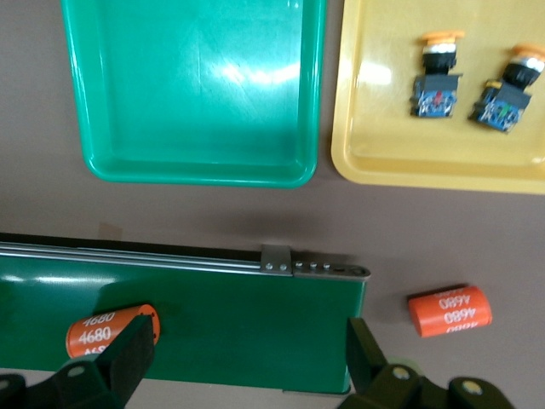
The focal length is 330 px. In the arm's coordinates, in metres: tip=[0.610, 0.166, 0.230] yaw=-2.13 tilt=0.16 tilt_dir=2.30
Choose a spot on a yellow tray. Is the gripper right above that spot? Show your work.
Yellow tray: pixel (383, 145)
Going straight down, the gripper lands at: (272, 203)
Offset right in the image ≈ 0.124 m
Offset up in the image ≈ 0.066 m
Image right, in the arm's axes = (cos(yaw), sin(yaw)) = (cos(-2.13), sin(-2.13)) = (-0.531, -0.848)
Image up, in the arm's axes = (-sin(yaw), cos(yaw)) = (0.848, -0.531)
Move = offset right × image right + offset up × image up = 0.124 × (-0.531, -0.848) + 0.066 × (0.848, -0.531) = (-0.010, -0.140) m
Target = tip + move = (0.610, 0.166) + (-0.010, -0.140) = (0.600, 0.026) m
Distance to move = √((-0.010)² + (-0.140)²) = 0.140 m
Lined up (within 0.02 m)? 0.140 ≥ 0.02, so no
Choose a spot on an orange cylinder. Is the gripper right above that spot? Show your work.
Orange cylinder: pixel (456, 310)
Going straight down, the gripper lands at: (272, 203)
Offset right in the image ≈ 0.217 m
Offset up in the image ≈ -0.125 m
Image right, in the arm's axes = (cos(yaw), sin(yaw)) = (cos(-2.13), sin(-2.13)) = (-0.531, -0.848)
Image up, in the arm's axes = (-sin(yaw), cos(yaw)) = (0.848, -0.531)
Move = offset right × image right + offset up × image up = 0.217 × (-0.531, -0.848) + (-0.125) × (0.848, -0.531) = (-0.221, -0.118) m
Target = tip + move = (0.610, 0.166) + (-0.221, -0.118) = (0.389, 0.048) m
Distance to move = √((-0.221)² + (-0.118)²) = 0.251 m
Lined up (within 0.02 m)? 0.251 ≥ 0.02, so no
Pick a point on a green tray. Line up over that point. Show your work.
Green tray: pixel (197, 91)
Going straight down, the gripper lands at: (272, 203)
Offset right in the image ≈ -0.078 m
Offset up in the image ≈ 0.126 m
Image right, in the arm's axes = (cos(yaw), sin(yaw)) = (cos(-2.13), sin(-2.13)) = (-0.531, -0.848)
Image up, in the arm's axes = (-sin(yaw), cos(yaw)) = (0.848, -0.531)
Move = offset right × image right + offset up × image up = -0.078 × (-0.531, -0.848) + 0.126 × (0.848, -0.531) = (0.148, -0.001) m
Target = tip + move = (0.610, 0.166) + (0.148, -0.001) = (0.758, 0.165) m
Distance to move = √(0.148² + (-0.001)²) = 0.148 m
Lined up before the move (within 0.02 m)? 0.148 ≥ 0.02, so no
